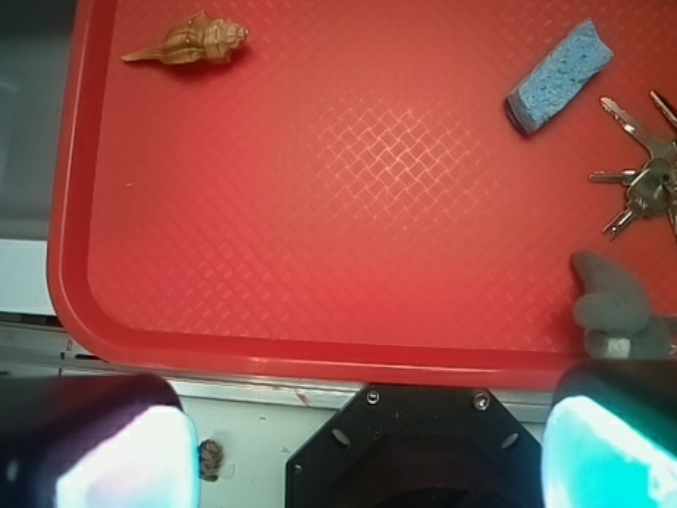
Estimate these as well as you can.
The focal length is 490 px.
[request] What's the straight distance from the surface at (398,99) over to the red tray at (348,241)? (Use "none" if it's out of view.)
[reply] Looks like 96 mm.
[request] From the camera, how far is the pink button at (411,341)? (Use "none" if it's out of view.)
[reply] none
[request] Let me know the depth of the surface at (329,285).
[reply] Depth: 298 mm.
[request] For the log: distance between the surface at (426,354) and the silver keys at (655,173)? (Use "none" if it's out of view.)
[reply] About 180 mm.
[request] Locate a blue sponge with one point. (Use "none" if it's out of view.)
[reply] (560,75)
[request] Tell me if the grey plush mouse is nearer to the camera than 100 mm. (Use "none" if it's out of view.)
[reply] No
